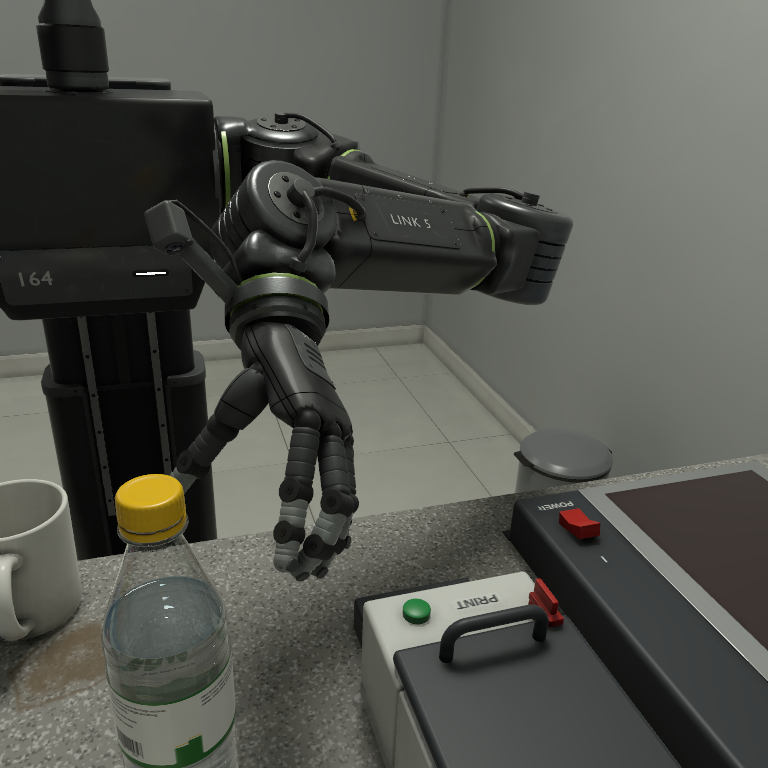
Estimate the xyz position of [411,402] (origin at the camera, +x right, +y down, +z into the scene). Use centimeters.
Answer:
(11.7, 7.8, 295.6)

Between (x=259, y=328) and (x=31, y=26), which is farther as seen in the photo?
(x=31, y=26)

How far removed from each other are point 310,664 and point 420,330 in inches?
121.21

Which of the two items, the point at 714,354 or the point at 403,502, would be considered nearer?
the point at 714,354

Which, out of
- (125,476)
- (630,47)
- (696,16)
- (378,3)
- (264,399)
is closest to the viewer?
(264,399)

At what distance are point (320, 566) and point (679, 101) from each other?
68.43 inches

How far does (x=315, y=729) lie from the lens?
0.464 metres

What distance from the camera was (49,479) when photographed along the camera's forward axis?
233.2 cm

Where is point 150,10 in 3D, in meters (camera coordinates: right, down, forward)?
(-0.884, -1.414, 2.638)

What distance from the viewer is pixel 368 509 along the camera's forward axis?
2244 millimetres

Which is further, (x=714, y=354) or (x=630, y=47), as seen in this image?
(x=630, y=47)

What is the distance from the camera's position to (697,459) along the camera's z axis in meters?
1.776

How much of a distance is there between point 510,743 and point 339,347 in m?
3.130

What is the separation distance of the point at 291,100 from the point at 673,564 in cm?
278.4

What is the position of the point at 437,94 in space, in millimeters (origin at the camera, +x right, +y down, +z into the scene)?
(237, -1285, 3092)

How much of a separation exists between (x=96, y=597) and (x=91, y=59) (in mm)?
529

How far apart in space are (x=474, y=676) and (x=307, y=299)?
0.784 ft

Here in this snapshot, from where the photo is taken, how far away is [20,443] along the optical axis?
99.82 inches

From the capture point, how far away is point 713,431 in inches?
67.48

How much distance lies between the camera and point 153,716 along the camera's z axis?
34.9cm

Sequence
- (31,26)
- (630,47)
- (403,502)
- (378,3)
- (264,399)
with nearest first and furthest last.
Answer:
1. (264,399)
2. (630,47)
3. (403,502)
4. (31,26)
5. (378,3)

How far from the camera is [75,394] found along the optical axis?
98.7 centimetres

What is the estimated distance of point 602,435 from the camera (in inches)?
85.24
